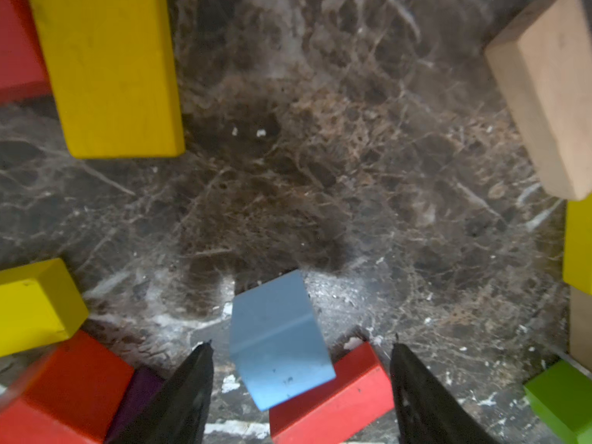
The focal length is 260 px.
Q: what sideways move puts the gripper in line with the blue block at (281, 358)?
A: Left 0.3 in.
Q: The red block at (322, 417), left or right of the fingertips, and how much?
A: Right 0.4 in.
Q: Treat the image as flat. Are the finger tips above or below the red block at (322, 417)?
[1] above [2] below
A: 1
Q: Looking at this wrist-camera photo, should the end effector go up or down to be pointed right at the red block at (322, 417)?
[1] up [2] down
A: 2
